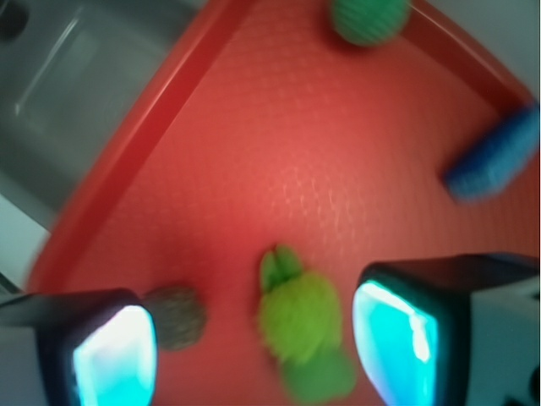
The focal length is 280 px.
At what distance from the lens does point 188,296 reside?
0.143 meters

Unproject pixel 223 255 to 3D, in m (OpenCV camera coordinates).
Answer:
(-0.020, 0.029, 0.164)

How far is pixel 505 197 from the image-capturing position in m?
0.163

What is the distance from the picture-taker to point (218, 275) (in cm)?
16.3

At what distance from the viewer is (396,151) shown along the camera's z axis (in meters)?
0.166

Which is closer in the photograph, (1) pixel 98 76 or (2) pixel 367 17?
(2) pixel 367 17

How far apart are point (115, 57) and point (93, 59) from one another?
1.7cm

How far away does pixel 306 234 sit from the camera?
0.537 ft

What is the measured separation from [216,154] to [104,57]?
11.3 centimetres

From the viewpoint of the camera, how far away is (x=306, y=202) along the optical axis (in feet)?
0.540

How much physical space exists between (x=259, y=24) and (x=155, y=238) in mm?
144

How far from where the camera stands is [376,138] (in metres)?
0.166

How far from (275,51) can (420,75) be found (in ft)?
0.297

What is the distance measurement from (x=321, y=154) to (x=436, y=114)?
76mm

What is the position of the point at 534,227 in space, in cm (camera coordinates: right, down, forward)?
(18.0, 1.3, 16.2)

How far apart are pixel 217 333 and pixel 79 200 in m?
0.108

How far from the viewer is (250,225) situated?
16.4cm

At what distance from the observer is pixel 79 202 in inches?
5.77

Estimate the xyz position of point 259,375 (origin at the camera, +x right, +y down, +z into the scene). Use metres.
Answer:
(0.001, 0.100, 0.162)
